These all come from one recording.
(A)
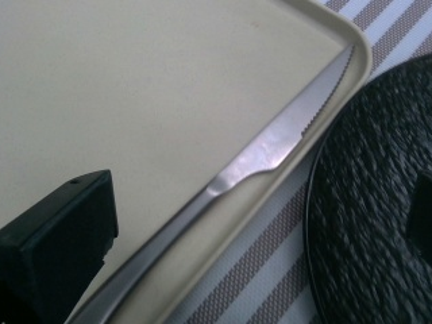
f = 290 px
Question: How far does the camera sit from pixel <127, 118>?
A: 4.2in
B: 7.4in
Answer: B

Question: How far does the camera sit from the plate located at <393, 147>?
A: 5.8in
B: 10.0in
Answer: A

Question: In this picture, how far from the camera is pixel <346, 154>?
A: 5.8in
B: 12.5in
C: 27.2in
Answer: A

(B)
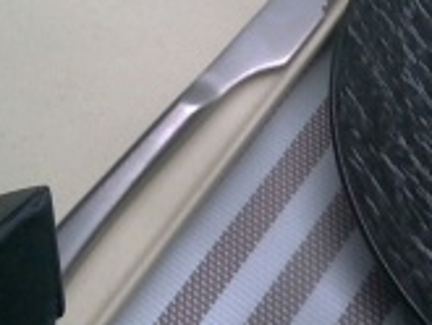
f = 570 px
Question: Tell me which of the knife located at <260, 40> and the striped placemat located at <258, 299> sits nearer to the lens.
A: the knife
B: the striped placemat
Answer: B

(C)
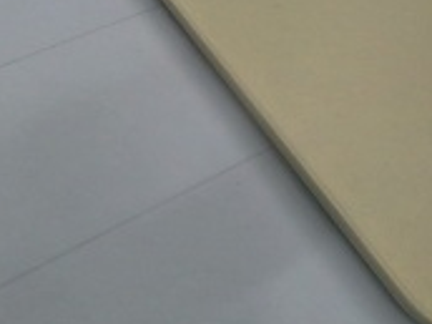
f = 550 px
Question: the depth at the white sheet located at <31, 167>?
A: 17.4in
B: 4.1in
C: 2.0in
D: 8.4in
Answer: D

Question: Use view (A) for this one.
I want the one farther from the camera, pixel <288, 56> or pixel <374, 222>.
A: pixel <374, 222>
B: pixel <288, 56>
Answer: B

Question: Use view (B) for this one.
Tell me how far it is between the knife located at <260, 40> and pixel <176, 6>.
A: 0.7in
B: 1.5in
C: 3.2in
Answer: B

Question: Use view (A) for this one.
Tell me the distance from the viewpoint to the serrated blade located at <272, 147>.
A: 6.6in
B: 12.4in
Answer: A

